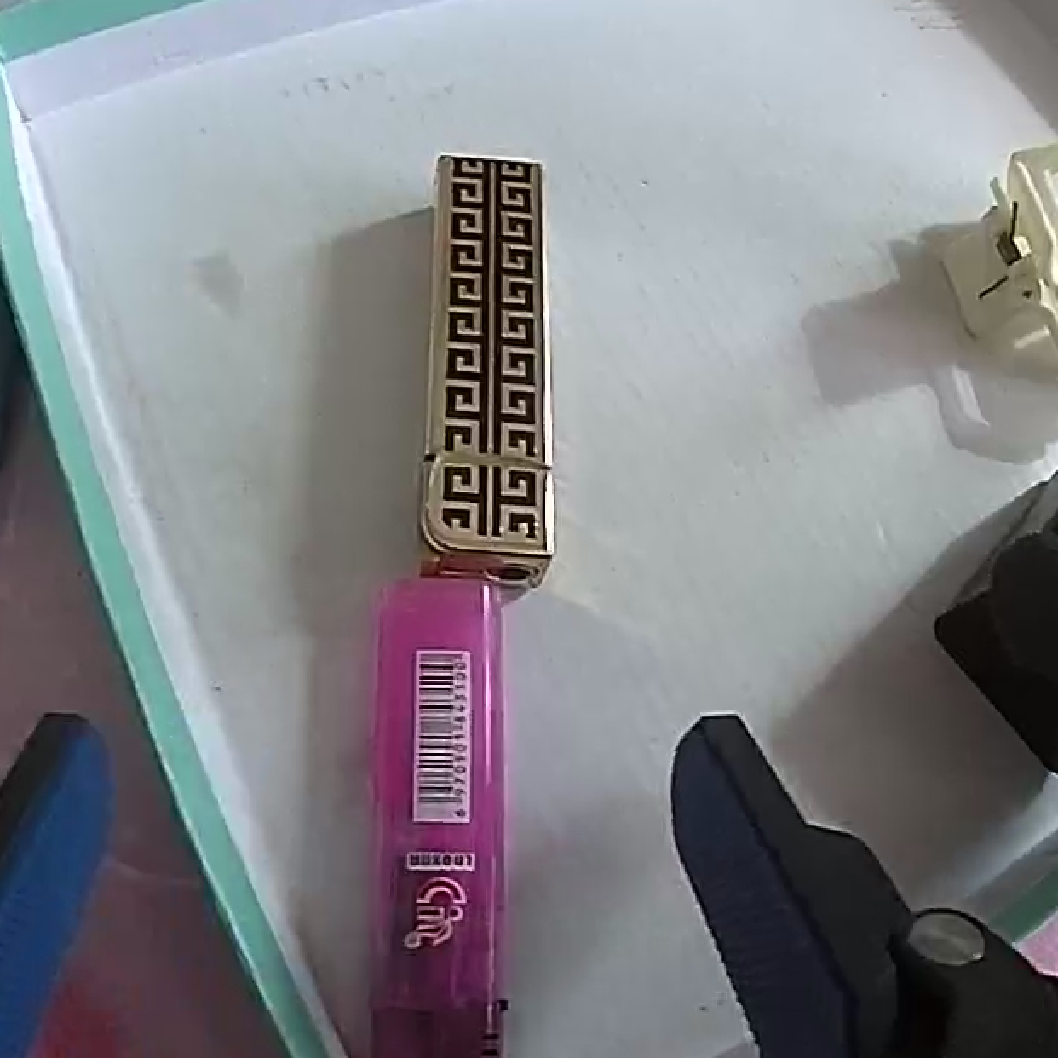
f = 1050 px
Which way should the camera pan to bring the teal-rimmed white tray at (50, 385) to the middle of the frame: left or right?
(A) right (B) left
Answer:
(B)
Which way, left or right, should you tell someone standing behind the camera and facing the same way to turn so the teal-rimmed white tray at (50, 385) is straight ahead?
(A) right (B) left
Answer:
(B)
